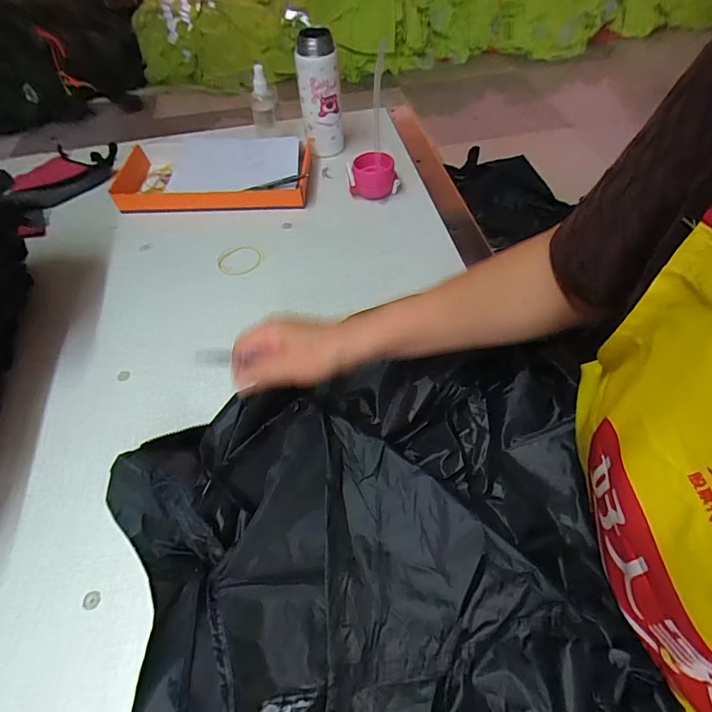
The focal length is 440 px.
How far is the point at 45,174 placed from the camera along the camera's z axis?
2.621ft

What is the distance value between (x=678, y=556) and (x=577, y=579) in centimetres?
20.1

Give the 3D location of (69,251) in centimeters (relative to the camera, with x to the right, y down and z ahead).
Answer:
(-44.0, -16.1, 67.3)

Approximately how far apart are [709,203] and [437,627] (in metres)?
0.33

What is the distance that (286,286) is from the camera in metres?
0.62

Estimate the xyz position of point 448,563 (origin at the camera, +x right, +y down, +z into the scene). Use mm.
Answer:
(75, 170, 358)

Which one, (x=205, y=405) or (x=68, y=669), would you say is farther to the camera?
(x=205, y=405)

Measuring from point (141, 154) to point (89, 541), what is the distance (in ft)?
2.16

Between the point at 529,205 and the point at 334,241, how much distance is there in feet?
2.58

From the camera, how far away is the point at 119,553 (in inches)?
16.03

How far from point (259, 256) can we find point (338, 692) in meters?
0.53

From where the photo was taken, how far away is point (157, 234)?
0.68 meters

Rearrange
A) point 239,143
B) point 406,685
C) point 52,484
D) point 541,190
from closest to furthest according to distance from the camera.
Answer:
point 406,685 < point 52,484 < point 239,143 < point 541,190

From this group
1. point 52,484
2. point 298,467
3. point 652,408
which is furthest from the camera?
point 52,484

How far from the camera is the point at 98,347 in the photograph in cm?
55.8

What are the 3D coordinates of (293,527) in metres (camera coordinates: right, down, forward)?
(-0.056, 0.153, 0.391)

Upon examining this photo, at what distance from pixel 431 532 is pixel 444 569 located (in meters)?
0.03

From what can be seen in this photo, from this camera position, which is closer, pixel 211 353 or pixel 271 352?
pixel 271 352

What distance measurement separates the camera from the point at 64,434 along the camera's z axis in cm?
48.6

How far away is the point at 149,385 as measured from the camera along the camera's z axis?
0.53 meters

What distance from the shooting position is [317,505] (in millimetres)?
397

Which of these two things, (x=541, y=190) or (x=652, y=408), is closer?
(x=652, y=408)

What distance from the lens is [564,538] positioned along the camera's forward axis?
1.146ft
